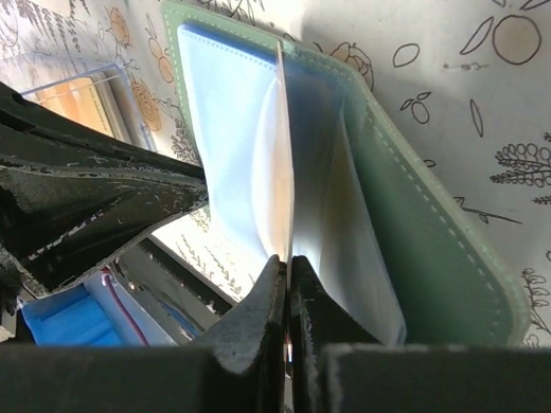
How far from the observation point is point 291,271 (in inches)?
4.94

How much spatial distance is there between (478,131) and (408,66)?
0.072 ft

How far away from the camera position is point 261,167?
0.162 m

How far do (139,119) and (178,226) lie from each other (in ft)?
0.234

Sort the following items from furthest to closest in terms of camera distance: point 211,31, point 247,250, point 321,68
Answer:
point 247,250 > point 211,31 > point 321,68

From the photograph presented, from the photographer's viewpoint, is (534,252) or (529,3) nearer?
(529,3)

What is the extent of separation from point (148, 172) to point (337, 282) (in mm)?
90

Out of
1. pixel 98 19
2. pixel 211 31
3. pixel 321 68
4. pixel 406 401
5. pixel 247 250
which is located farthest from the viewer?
pixel 98 19

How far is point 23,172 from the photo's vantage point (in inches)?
6.03

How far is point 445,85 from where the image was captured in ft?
0.329

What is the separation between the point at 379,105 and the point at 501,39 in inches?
1.37

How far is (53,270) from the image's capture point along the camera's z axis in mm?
189

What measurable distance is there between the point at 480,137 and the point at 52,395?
3.74 inches

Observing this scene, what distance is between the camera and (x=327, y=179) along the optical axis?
136mm

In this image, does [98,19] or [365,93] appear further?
[98,19]

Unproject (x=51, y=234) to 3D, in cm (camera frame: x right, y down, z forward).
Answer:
(-8.6, 1.1, 17.9)

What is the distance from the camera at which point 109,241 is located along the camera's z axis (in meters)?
0.200

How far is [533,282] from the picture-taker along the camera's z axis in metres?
0.107

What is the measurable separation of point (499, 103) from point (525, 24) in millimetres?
16

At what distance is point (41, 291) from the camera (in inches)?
7.26

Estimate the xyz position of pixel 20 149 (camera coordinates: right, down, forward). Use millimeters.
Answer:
(-84, -19, 153)

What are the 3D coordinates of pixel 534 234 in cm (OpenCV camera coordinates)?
(5.8, 0.6, 10.1)

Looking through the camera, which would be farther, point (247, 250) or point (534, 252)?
point (247, 250)
